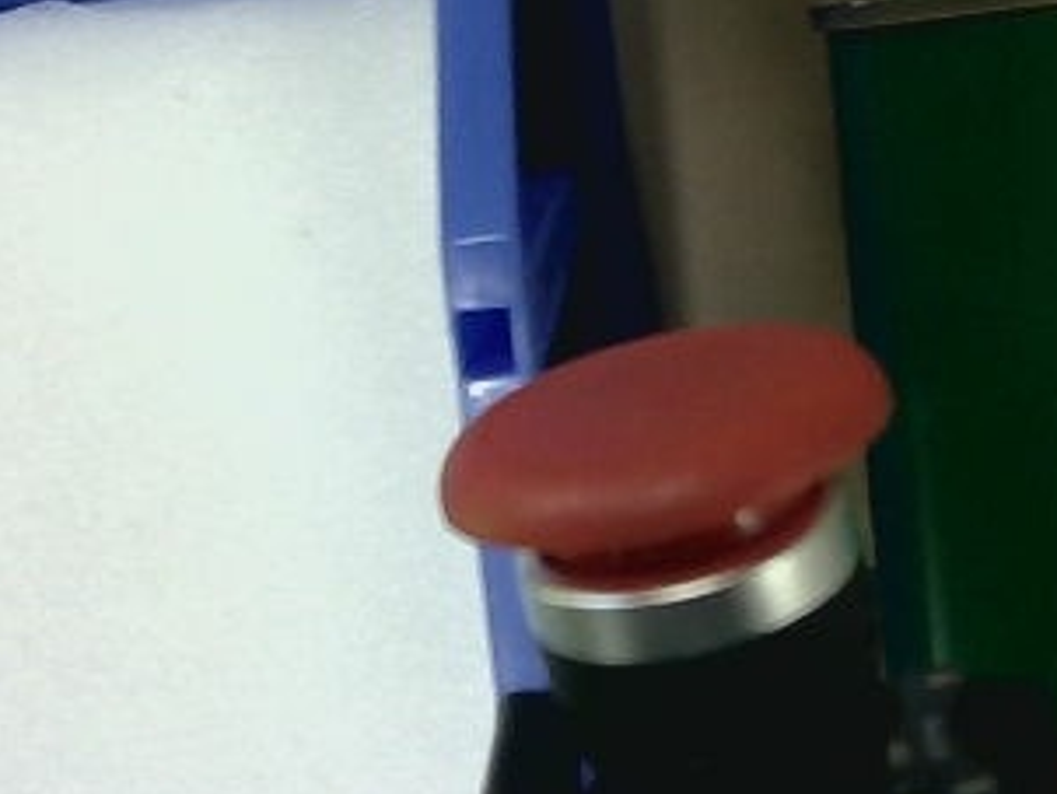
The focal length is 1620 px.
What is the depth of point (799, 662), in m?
0.14
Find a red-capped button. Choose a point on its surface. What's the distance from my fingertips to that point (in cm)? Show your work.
Where the fingertips would meet: at (796, 780), depth ≈ 16.0 cm
Red-capped button: at (680, 445), depth ≈ 14.4 cm
Forward = object depth - fingertip depth = 14.4 - 16.0 = -1.6 cm
Right of the fingertips ≈ -1.2 cm
Down from the fingertips ≈ -3.6 cm
Distance = sqrt(forward^2 + right^2 + down^2) = sqrt((-1.6)^2 + (-1.2)^2 + (-3.6)^2) = 4.1 cm
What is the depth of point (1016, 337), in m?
0.31
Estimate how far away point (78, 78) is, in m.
0.34
